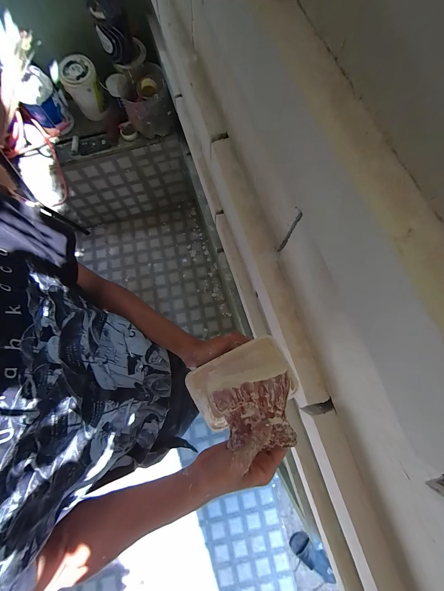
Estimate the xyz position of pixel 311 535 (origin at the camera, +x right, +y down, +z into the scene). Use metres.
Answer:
(0.316, 0.853, 0.793)

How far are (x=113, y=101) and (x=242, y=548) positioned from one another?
8.351ft

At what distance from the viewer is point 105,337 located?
342mm

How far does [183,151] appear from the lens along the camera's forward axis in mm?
1281

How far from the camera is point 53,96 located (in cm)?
106.1

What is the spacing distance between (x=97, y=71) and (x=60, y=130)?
34.1cm

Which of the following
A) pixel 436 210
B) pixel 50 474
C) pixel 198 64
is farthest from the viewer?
pixel 198 64

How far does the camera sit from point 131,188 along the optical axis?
144.5cm

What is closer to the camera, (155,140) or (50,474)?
(50,474)

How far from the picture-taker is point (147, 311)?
443mm

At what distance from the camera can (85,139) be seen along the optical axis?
1185mm

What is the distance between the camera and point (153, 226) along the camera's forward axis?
1.71 m

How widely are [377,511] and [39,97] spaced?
1.77m

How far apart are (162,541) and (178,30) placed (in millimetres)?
2248

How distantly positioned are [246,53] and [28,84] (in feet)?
4.43

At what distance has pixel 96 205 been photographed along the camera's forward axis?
150.1 cm

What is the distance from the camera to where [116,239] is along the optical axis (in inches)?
65.21

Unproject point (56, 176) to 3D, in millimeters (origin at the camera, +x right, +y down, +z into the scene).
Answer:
(-899, -645, 1208)

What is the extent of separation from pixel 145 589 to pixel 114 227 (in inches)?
84.47

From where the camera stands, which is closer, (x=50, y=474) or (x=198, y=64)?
(x=50, y=474)

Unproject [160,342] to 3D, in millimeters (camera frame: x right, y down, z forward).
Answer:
(-121, 93, 437)

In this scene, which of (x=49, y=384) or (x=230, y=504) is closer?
(x=49, y=384)

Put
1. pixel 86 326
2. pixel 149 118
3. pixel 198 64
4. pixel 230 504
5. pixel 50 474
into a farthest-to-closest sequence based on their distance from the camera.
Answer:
pixel 230 504 → pixel 149 118 → pixel 198 64 → pixel 86 326 → pixel 50 474
